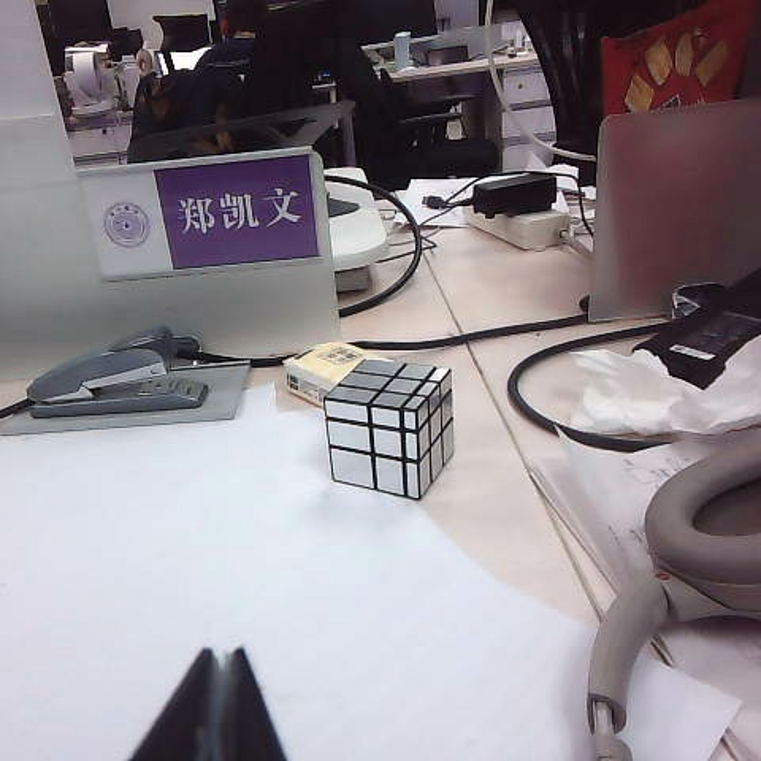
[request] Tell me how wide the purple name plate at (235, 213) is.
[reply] 78 mm.
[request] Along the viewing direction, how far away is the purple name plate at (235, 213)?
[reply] 561 mm.
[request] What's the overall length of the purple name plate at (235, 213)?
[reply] 117 mm.
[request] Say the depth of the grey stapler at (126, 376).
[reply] 541 mm.
